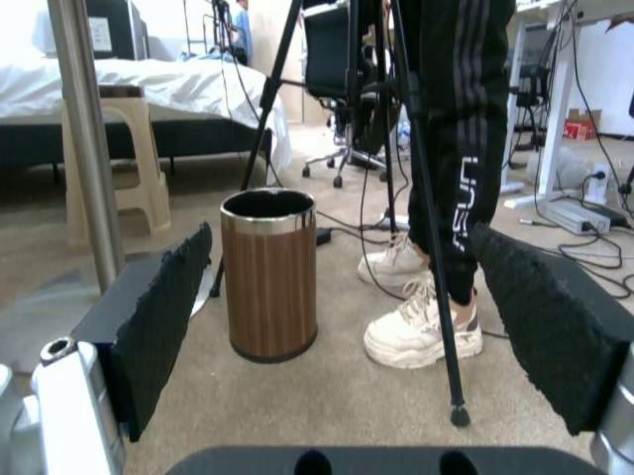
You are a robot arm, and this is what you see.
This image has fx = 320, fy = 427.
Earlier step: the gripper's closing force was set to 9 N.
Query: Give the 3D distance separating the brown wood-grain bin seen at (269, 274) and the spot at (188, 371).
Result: about 242 millimeters
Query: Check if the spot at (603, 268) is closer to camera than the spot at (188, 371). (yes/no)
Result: no
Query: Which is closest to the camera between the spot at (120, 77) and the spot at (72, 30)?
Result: the spot at (72, 30)
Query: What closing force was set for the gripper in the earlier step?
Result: The closing force was set to 9 N.
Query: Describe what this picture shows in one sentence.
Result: An open gripper faces a brown wood-grain bin on a carpeted floor, with a person in black pants and white sneakers standing by a black tripod, and a bed, chairs and cables around the room.
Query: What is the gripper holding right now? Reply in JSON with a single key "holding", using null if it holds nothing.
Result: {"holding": null}
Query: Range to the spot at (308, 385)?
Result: about 641 millimeters
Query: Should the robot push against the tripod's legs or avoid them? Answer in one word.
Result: Avoid
